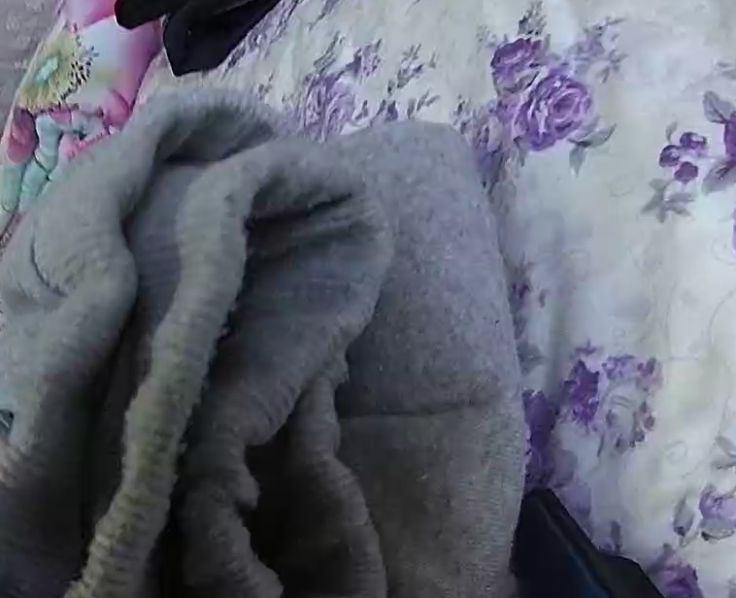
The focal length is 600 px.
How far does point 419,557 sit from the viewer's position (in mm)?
88

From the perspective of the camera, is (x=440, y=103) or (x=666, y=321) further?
(x=440, y=103)

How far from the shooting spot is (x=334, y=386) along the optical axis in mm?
98

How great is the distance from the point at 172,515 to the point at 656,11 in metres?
0.149

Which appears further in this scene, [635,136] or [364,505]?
[635,136]

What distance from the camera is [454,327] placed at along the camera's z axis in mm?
104

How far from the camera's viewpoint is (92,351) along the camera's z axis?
7.3 cm

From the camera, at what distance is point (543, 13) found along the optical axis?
151 mm

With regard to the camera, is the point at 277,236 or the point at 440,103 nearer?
the point at 277,236

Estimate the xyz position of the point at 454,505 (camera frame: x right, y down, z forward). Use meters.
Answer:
(0.014, 0.032, 0.091)

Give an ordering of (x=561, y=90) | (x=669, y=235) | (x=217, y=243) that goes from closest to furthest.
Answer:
(x=217, y=243) < (x=669, y=235) < (x=561, y=90)

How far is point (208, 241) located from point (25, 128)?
1.759 feet

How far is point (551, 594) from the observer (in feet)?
0.278

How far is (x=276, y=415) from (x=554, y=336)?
0.058 metres

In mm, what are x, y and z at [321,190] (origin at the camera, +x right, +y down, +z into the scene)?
(-7, -17, 95)

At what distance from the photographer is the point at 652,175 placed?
0.109 m

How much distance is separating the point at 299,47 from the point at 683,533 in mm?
268

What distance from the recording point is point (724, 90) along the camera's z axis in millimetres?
103

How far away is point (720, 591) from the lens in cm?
7.2

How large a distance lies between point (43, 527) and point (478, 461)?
0.217ft

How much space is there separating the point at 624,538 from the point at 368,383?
0.171ft

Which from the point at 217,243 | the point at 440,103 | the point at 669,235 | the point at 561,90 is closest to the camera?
the point at 217,243

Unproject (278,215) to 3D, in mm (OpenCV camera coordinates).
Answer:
(-14, -13, 93)
